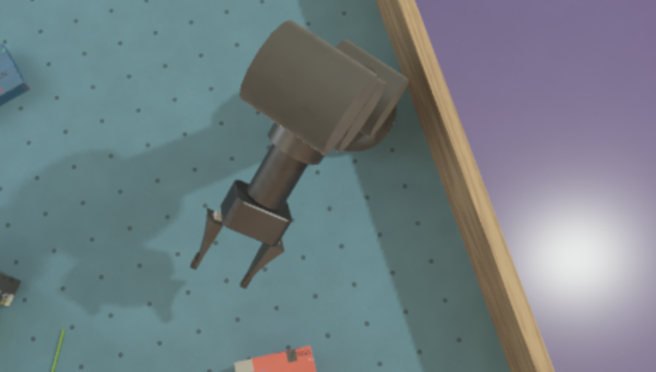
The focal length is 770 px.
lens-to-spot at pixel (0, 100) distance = 1055 mm
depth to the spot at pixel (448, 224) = 1055 mm
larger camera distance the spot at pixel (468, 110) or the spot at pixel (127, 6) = the spot at pixel (468, 110)
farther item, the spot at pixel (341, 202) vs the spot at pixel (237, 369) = the spot at pixel (341, 202)
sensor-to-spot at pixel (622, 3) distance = 2013 mm
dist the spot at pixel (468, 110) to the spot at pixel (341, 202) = 951 mm
